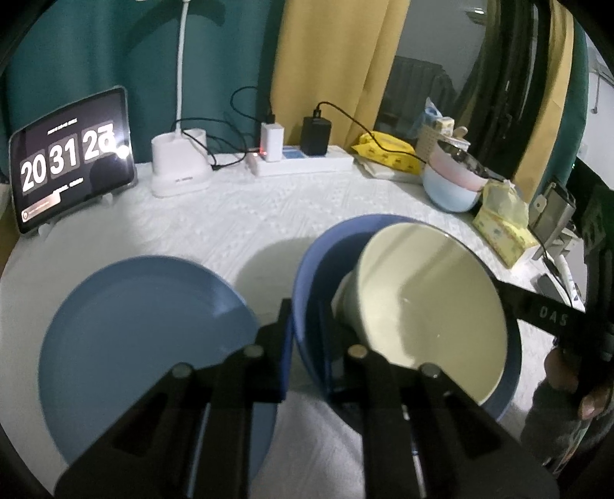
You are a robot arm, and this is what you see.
is the spot at pixel <316, 438> behind the spot at pixel <402, 199> depth-wise
Reply YES or NO.
Answer: NO.
camera to the spot at pixel <109, 216> distance pls
Answer in mm. Digits only.
Answer: 243
Give me the range from the camera to the spot at pixel <328, 261>. Answer in mm. Digits only.
Answer: 149
I'd like to know which is nearer the camera: the spot at pixel <133, 147> or the spot at pixel <465, 315>.
Answer: spot at pixel <465, 315>
distance camera the spot at pixel <376, 288>
Answer in mm. Digits only.
Answer: 154
